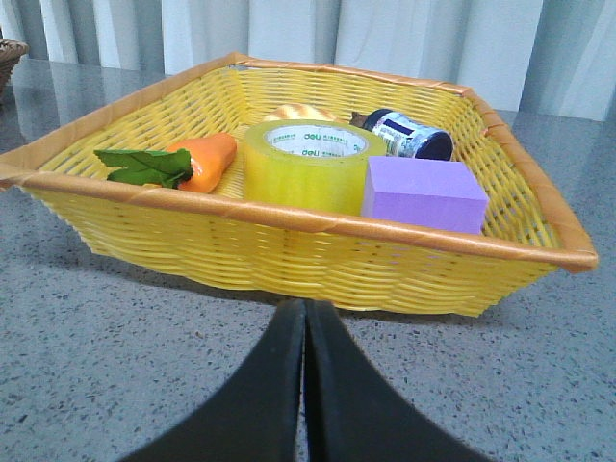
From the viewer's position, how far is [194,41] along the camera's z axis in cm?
73.2

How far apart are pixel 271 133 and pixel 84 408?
0.240 m

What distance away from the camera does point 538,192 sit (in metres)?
0.278

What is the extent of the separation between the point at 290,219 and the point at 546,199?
151 mm

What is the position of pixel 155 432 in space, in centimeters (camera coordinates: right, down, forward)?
(-6.4, 9.1, 20.4)

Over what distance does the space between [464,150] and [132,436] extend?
13.91 inches

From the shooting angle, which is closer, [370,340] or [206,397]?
[206,397]

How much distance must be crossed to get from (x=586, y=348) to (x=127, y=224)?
25.9 cm

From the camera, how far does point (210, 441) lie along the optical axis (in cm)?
6.1

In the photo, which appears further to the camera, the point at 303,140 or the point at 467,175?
the point at 303,140

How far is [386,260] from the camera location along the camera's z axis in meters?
0.231

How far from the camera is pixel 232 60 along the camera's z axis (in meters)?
0.549

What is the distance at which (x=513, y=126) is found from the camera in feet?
2.107

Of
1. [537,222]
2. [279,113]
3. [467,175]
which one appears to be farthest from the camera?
[279,113]

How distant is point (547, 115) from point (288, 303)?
0.706 m

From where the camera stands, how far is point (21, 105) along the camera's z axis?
1.843 feet

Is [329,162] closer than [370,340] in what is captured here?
No

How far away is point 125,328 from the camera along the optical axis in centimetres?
25.5

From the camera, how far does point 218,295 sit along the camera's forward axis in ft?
0.927

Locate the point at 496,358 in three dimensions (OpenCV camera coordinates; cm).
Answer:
(10.2, 7.4, 25.6)

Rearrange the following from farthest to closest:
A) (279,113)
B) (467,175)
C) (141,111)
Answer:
(279,113)
(141,111)
(467,175)

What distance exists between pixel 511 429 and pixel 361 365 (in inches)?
6.88

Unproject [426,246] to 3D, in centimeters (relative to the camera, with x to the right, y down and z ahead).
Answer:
(5.5, 1.2, 21.5)
